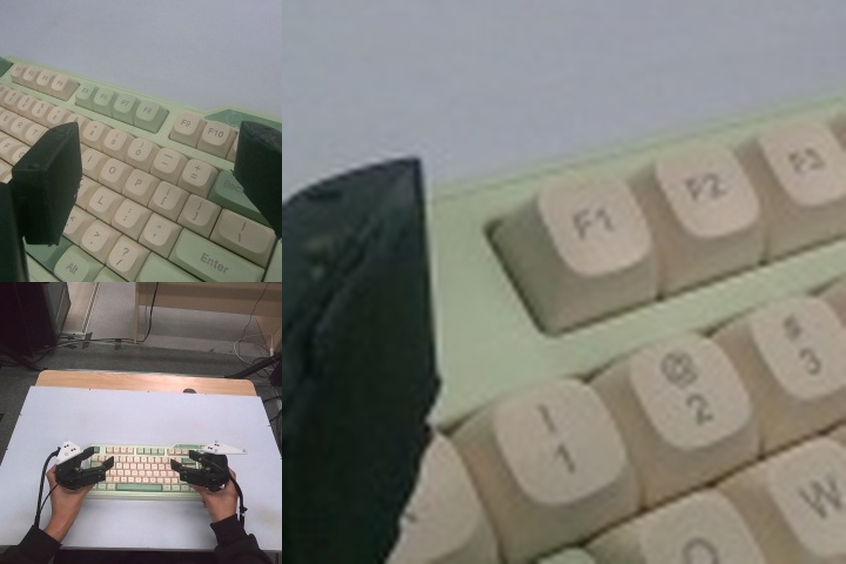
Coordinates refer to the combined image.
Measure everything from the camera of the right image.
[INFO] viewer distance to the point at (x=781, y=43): 0.251 m
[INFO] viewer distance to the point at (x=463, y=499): 0.125 m
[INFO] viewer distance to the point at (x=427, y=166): 0.208 m
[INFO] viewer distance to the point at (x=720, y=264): 0.158 m
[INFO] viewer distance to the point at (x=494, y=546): 0.126 m
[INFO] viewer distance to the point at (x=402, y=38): 0.227 m
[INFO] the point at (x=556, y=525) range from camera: 0.129 m
